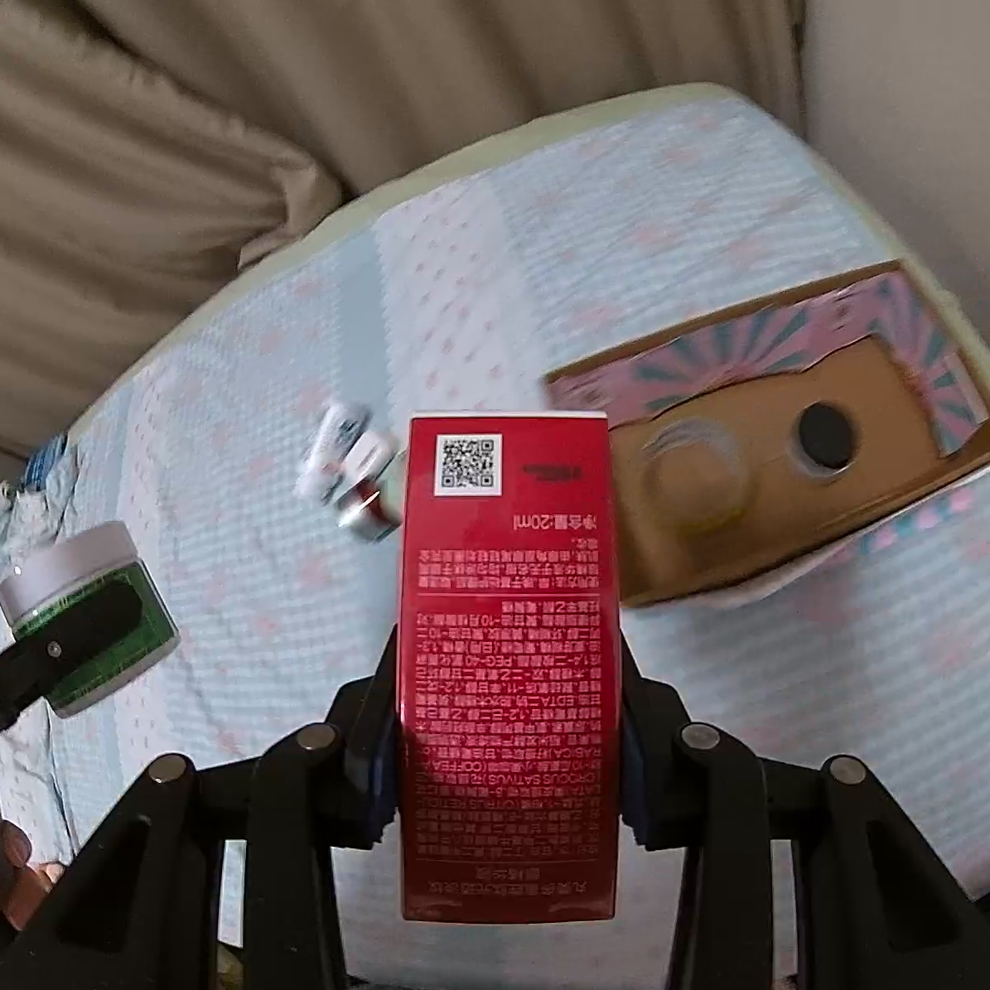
toward the red carton near (x=509, y=691), the camera-relative depth direction for the cardboard box near (x=678, y=545): closer
Which way the cardboard box near (x=678, y=545) moves to reach the red carton near (x=509, y=691), left or right in the image: left.
